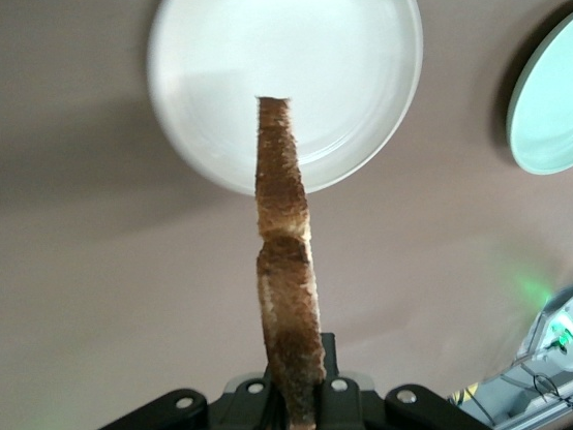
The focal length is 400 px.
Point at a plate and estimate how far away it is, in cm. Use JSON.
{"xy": [315, 30], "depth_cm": 28.1}
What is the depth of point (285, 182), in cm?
13.4
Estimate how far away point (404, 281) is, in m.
0.54
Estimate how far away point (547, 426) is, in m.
1.47
